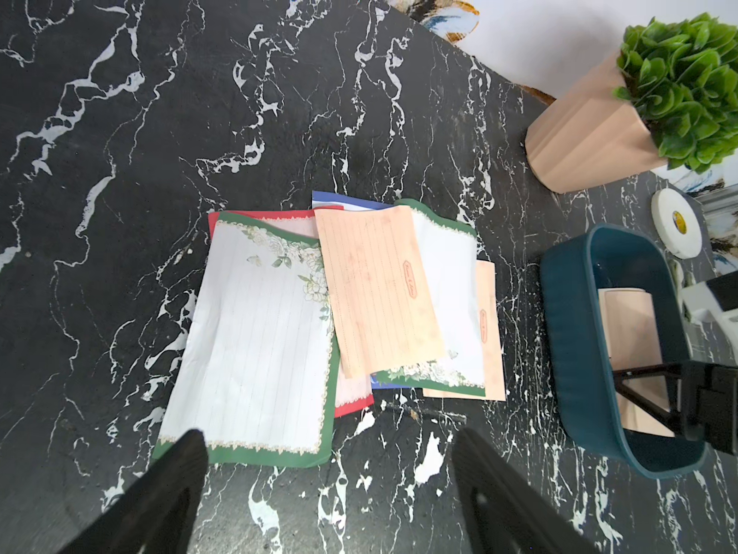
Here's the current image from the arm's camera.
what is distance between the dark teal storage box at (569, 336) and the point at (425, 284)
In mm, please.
The distance is about 178 millimetres.
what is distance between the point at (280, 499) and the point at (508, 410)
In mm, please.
The distance is about 244 millimetres.
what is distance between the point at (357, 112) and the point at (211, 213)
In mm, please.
The distance is about 187 millimetres.
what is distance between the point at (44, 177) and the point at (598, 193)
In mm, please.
The distance is about 674 millimetres.
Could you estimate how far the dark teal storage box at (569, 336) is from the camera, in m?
The dark teal storage box at (569, 336) sits about 0.361 metres away.
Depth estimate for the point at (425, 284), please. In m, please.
That's 0.304 metres.
